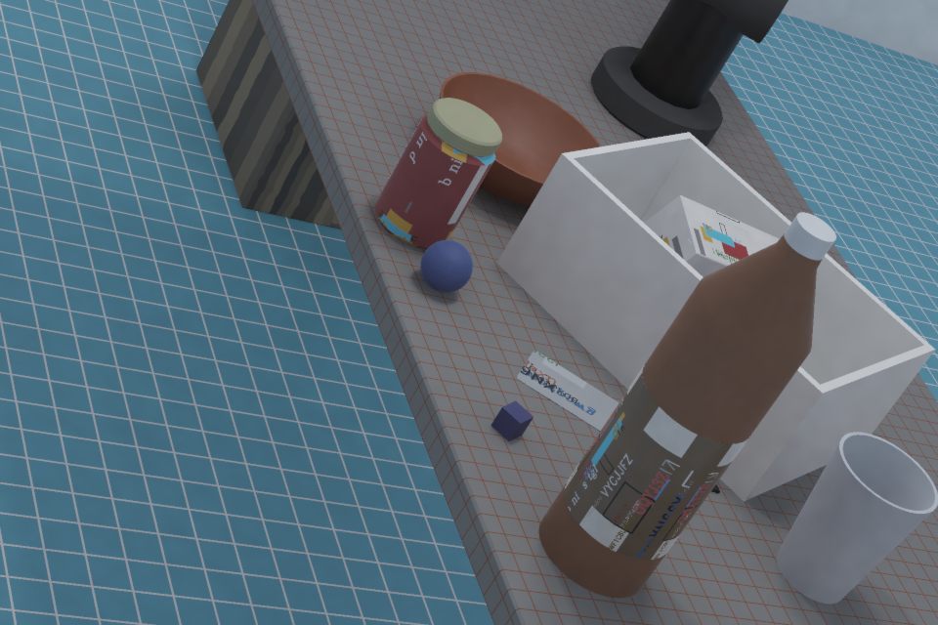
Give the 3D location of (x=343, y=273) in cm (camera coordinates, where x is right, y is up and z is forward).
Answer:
(-18.1, 5.6, 300.2)

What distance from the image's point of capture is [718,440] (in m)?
1.410

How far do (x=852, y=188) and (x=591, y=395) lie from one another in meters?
2.540

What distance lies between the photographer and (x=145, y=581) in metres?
2.313

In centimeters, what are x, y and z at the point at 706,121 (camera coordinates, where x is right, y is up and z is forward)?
(24.5, 19.7, 214.5)

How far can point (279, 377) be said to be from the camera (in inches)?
107.55

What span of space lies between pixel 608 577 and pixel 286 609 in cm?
97.2

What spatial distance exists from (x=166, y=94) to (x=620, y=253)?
1598 millimetres

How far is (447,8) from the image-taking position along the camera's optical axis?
84.77 inches

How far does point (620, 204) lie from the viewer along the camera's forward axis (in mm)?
1705

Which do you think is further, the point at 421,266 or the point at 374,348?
the point at 374,348

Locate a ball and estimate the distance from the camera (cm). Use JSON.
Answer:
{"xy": [447, 266], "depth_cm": 167.8}

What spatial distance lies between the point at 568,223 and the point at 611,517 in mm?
358

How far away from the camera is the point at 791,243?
4.466ft

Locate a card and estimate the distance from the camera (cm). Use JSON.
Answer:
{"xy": [567, 391], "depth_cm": 167.7}

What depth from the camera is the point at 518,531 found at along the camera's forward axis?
4.915 ft

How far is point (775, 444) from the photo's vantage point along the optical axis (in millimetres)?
1645

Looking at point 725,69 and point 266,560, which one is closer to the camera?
point 266,560

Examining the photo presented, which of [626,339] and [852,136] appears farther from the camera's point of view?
[852,136]
